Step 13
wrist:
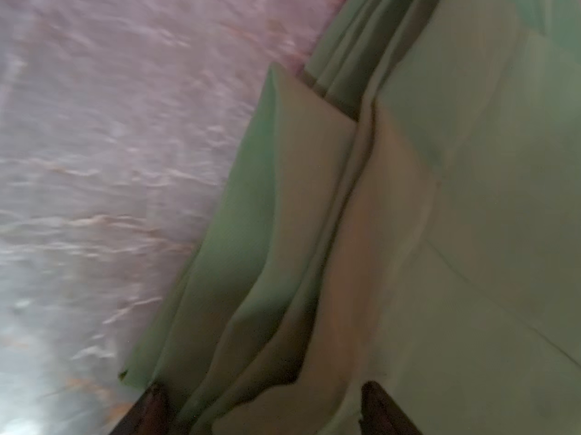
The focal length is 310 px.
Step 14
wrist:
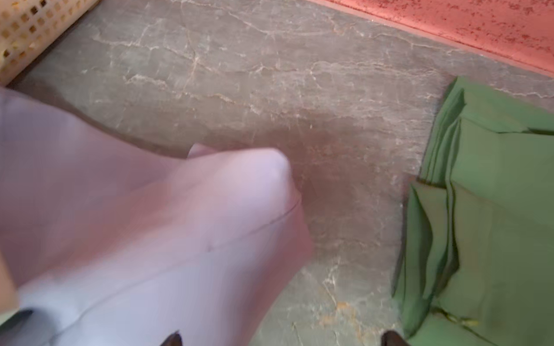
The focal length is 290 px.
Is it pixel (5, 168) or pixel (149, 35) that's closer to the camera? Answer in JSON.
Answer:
{"value": "pixel (5, 168)"}
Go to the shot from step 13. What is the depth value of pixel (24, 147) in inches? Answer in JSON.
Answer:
{"value_in": 2.9}
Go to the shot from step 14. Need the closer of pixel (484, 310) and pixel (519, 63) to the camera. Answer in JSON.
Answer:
{"value": "pixel (484, 310)"}
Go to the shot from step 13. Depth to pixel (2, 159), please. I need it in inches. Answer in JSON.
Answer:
{"value_in": 2.8}
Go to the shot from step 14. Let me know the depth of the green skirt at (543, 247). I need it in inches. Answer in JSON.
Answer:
{"value_in": 9.1}
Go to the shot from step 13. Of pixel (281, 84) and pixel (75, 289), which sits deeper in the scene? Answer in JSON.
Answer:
{"value": "pixel (281, 84)"}
